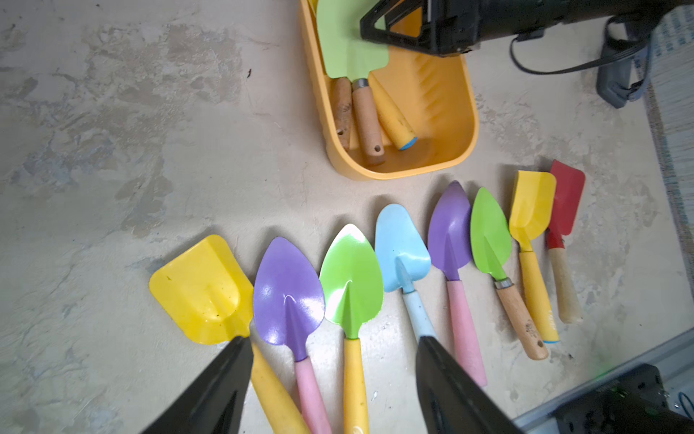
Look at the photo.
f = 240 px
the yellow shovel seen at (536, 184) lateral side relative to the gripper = Right
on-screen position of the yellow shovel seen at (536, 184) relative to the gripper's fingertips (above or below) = Above
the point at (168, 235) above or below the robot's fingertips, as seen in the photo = Above
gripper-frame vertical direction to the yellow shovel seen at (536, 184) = Down
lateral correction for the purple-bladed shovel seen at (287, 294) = 47 mm left
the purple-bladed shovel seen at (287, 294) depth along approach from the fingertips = 118 mm
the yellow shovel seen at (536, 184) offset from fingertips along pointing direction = 238 mm
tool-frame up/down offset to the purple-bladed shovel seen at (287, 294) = 91 mm down
